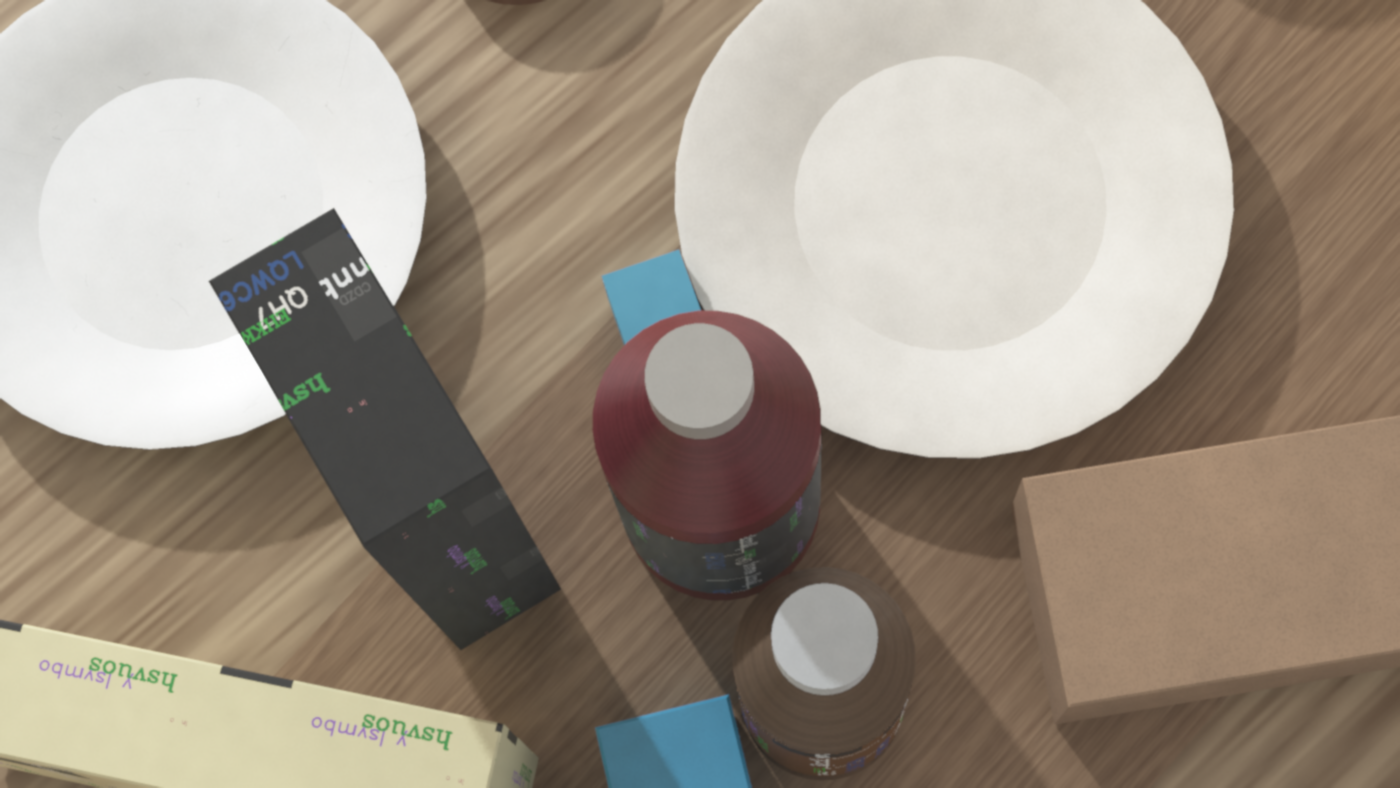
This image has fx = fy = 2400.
- The surface at column 693, row 719 — depth? In meters, please. Digits only.
= 0.764
- distance camera the bottle at pixel column 712, row 452
In meters, please. Digits only.
= 0.683
- Tell me the distance from the camera to the plate at pixel column 958, row 209. In meters, please. Digits only.
= 0.846
- What's the straight distance from the box at pixel column 384, row 430 over to the plate at pixel column 958, row 209? In meters, please. Digits only.
= 0.276
- I want to know how far the box at pixel column 384, row 430 is from the camera. In meters, please. Digits only.
= 0.647
- Which is the far one, the surface at column 767, row 426 or the surface at column 534, row 761?
= surface at column 534, row 761
- How far off is the surface at column 470, row 148 from whoever took this picture? In meters, please. Digits only.
= 0.866
